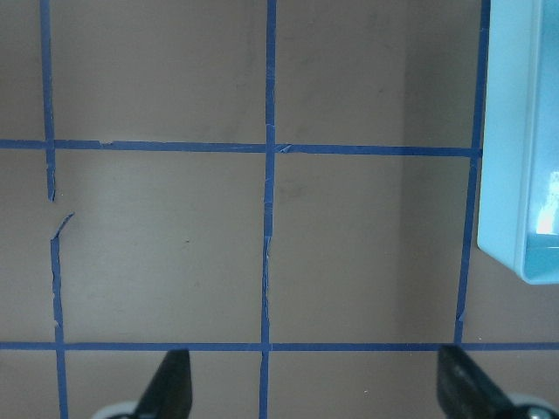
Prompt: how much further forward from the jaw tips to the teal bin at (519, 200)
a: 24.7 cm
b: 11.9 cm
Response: a

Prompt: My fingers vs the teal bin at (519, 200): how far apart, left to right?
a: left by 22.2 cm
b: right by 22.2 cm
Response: b

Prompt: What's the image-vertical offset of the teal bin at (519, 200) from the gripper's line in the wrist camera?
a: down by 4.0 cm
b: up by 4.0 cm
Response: b

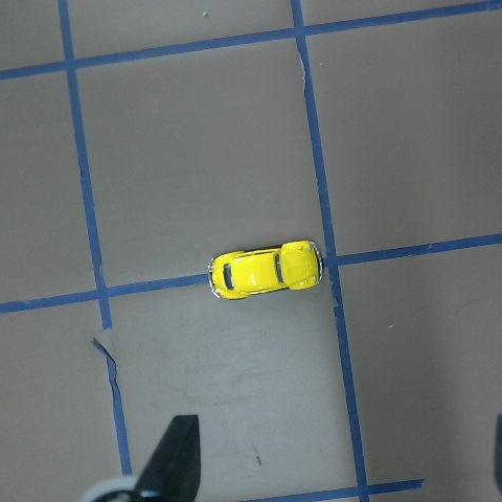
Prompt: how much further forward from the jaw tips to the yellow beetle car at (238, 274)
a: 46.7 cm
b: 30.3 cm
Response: b

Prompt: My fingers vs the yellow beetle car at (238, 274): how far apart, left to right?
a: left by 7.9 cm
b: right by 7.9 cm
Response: a

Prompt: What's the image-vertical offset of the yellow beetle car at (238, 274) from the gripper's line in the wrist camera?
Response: Up by 0.3 cm.

